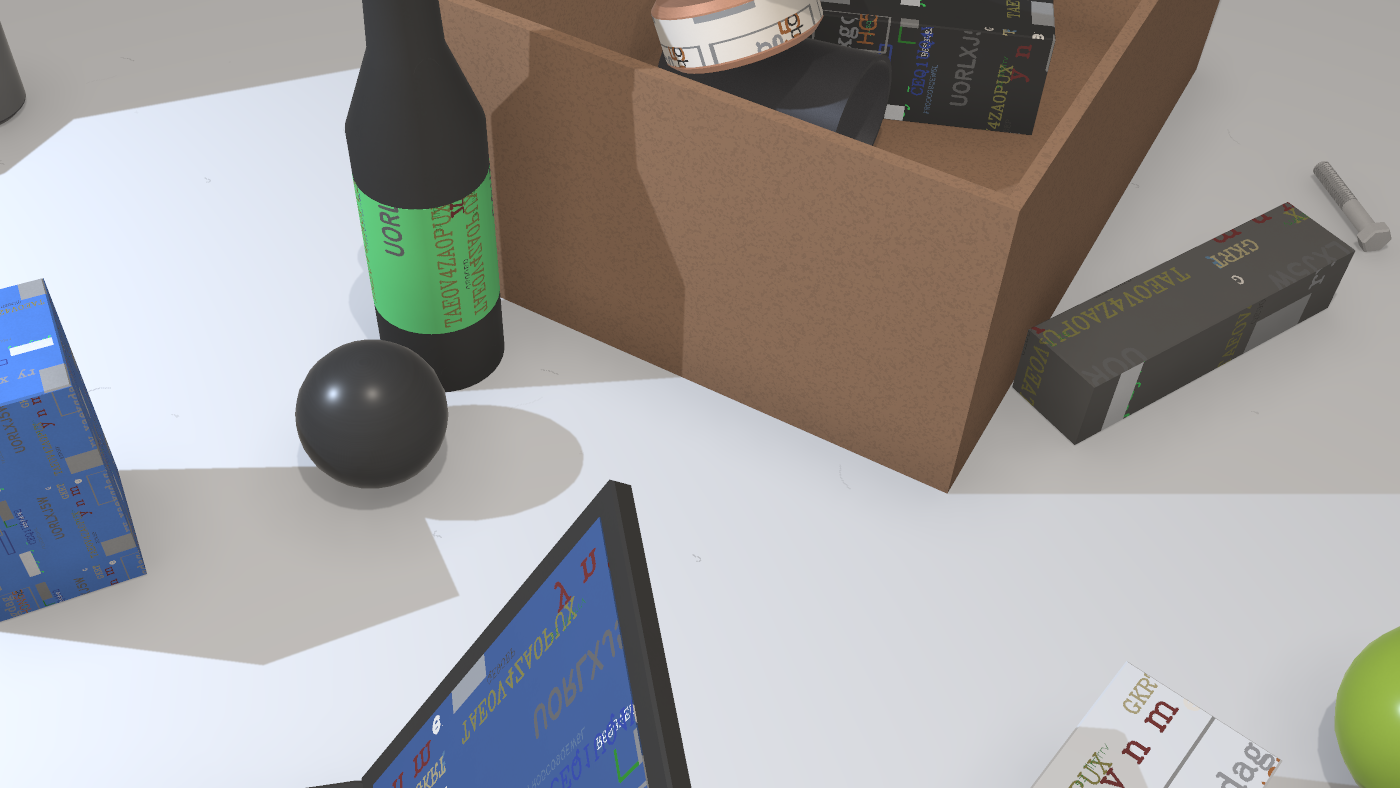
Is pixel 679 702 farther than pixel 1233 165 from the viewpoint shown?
No

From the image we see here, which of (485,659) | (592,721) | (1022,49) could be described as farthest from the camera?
(1022,49)

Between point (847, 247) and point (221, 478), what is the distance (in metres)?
0.30

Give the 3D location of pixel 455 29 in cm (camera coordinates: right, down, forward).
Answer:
(-10.8, -16.1, 65.2)

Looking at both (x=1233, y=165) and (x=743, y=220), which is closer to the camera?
(x=743, y=220)

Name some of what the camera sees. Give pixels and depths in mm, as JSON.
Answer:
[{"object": "box", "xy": [953, 56], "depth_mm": 837}]

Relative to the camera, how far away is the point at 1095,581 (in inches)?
25.75

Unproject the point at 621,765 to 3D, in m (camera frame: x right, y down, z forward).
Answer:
(-0.022, 0.103, 0.411)

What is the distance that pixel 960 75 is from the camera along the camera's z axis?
84.5 cm

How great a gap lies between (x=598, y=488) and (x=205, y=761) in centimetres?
20.5

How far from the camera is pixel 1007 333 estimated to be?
65.6 centimetres

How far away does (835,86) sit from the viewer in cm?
77.1

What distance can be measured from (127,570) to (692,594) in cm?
24.1

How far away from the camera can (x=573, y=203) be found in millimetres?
687

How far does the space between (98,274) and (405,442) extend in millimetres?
238

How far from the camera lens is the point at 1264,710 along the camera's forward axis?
0.61m

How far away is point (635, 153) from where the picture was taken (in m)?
0.65

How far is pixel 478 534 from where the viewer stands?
2.161ft
